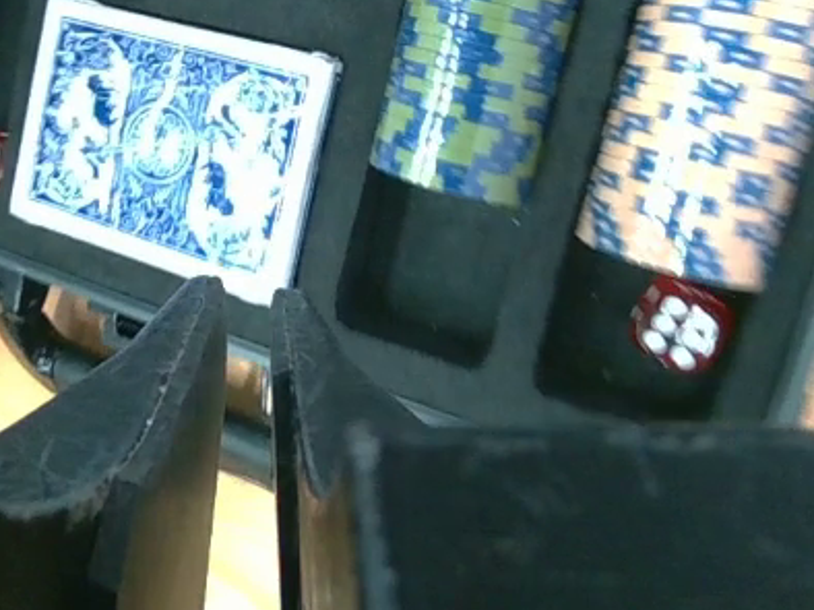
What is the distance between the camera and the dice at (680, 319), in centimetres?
20.2 centimetres
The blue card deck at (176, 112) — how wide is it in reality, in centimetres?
6.5 centimetres
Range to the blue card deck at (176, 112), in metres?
0.238 metres
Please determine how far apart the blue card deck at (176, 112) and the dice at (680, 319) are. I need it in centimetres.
13.4 centimetres
